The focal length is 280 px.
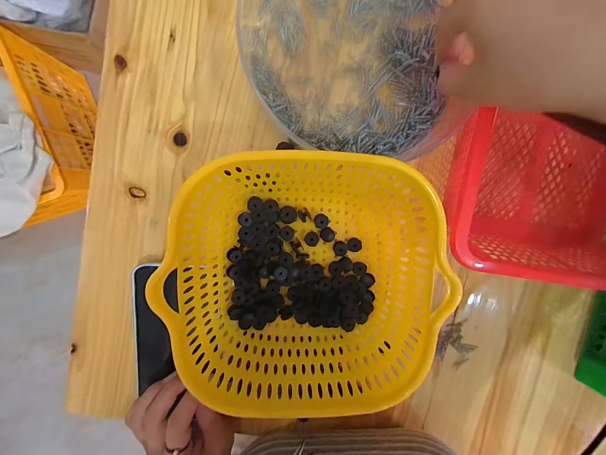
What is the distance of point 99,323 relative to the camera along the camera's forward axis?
27.9cm

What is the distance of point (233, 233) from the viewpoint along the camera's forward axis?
0.872 ft

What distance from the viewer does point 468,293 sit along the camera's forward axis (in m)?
0.30

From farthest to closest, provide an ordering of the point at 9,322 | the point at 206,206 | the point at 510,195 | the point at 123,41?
the point at 9,322 > the point at 510,195 > the point at 123,41 > the point at 206,206

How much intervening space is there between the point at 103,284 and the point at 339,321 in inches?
9.13

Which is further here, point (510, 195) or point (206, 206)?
point (510, 195)

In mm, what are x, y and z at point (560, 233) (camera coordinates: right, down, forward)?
(270, 6, 294)

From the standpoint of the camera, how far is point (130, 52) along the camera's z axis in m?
0.24

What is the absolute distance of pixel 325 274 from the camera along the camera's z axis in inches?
10.90

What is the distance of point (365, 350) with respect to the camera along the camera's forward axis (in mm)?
263

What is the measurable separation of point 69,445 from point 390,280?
170.4 centimetres

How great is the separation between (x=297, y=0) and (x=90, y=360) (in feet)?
1.29

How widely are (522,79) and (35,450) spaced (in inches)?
74.63

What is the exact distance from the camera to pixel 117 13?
0.24 metres

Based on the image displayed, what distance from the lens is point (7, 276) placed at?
1041 millimetres

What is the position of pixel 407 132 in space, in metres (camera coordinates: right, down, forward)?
(0.097, -0.088, 0.259)

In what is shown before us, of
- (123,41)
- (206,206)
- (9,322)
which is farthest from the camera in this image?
(9,322)

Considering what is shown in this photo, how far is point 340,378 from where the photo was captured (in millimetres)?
242

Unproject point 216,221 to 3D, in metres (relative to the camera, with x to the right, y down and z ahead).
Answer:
(-0.075, -0.005, 0.243)

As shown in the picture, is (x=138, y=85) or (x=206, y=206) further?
(x=138, y=85)

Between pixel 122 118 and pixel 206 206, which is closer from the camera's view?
pixel 206 206

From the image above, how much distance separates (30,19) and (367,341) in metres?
1.00

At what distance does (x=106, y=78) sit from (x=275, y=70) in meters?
0.15
